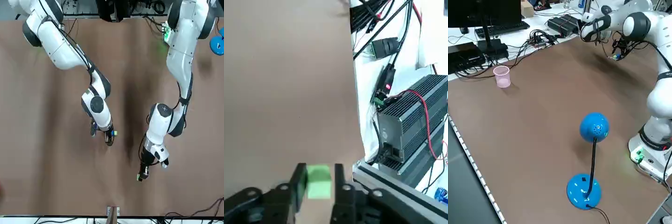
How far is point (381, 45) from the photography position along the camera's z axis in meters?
0.334

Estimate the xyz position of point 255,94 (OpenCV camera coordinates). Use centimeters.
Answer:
(-9.6, -2.1, 21.4)

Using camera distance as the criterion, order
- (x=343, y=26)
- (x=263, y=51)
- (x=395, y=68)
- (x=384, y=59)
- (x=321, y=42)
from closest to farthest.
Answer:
(x=263, y=51)
(x=321, y=42)
(x=343, y=26)
(x=384, y=59)
(x=395, y=68)

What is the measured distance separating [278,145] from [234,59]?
0.121 metres

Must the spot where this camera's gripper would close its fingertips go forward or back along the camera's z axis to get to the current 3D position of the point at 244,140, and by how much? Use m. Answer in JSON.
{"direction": "forward", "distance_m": 0.060}

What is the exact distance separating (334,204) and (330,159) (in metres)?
0.240

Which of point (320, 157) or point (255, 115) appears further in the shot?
point (320, 157)

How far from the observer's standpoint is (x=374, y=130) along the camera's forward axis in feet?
1.313

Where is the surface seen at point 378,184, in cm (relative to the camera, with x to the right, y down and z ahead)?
(7.2, 12.3, 30.8)

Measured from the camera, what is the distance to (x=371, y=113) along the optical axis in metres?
0.382

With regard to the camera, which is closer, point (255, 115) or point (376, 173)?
point (255, 115)

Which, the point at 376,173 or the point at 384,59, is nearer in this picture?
the point at 376,173

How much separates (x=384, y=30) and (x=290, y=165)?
29.9 cm

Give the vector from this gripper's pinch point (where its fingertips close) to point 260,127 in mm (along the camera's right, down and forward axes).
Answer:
(-83, -34, 70)

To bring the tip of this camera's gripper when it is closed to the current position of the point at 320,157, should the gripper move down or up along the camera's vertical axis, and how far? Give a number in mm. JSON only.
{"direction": "down", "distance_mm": 24}

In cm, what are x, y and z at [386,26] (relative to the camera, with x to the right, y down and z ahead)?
(9.8, -16.5, 35.4)

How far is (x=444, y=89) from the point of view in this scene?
47.8 cm

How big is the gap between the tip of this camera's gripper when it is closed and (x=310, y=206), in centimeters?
19.4

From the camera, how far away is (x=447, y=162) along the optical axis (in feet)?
2.544

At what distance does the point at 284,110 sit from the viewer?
9.57 inches

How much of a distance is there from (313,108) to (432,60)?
0.381m

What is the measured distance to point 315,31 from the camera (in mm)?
254

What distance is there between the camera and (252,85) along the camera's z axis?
21.0 centimetres

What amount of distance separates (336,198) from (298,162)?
188mm

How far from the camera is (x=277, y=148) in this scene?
0.247 metres

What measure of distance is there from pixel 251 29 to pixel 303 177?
17.1 centimetres

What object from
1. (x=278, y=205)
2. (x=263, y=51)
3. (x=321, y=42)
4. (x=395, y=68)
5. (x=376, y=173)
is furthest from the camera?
(x=395, y=68)
